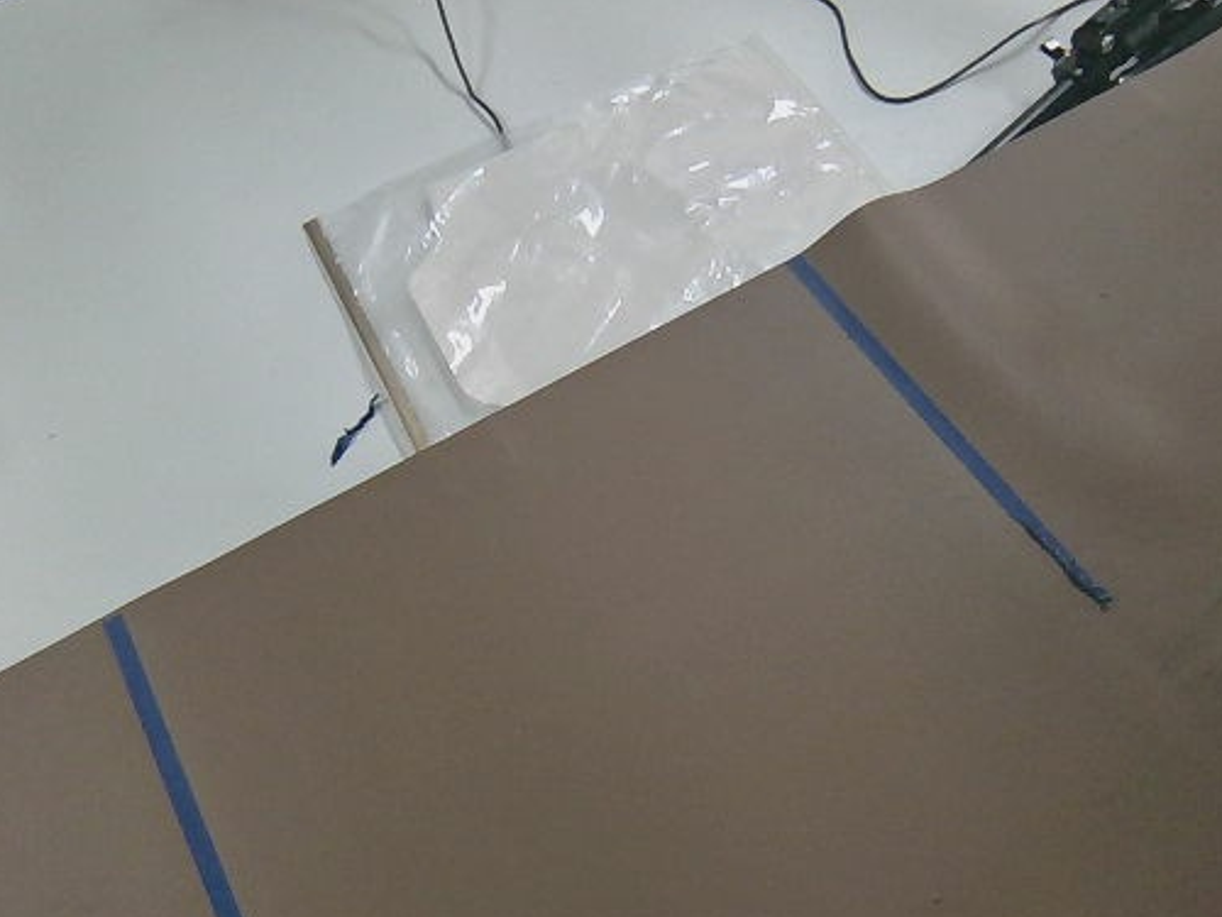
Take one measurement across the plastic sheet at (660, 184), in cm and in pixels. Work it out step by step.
Physical size ≈ 36.3 cm
Edges: (375, 331), (816, 105)
Size in the image = √((816 − 375)² + (331 − 105)²) = 496 px
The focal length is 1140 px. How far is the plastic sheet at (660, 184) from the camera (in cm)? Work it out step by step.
Distance from the camera = focal length × physical size / size in the image = 1140 × 36.3 / 496 = 83.4 cm
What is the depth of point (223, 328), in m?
0.773
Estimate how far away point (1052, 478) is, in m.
0.556
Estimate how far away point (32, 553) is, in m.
0.702
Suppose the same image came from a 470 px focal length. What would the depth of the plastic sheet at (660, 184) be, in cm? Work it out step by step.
Distance from the camera = focal length × physical size / size in the image = 470 × 36.3 / 496 = 34.4 cm
